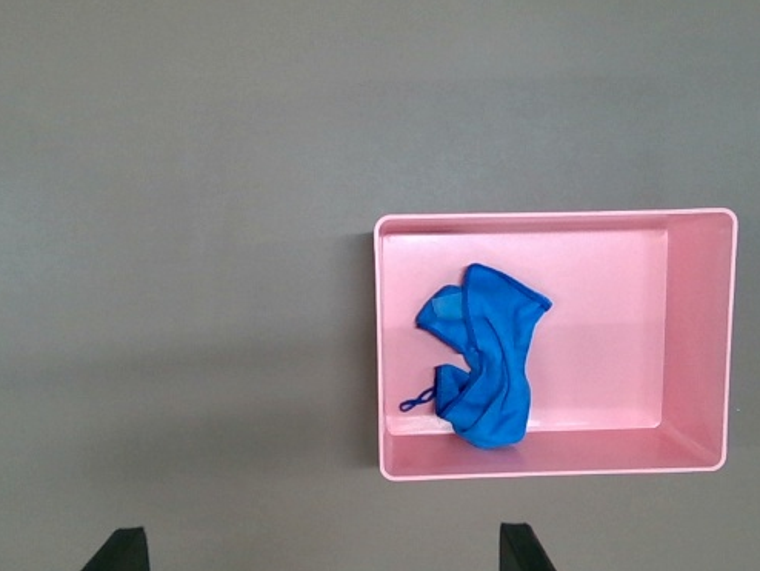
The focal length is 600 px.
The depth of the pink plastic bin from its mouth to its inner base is 9 cm.
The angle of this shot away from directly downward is 4°.
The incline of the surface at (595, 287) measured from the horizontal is 0°.
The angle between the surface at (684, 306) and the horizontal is 82°.
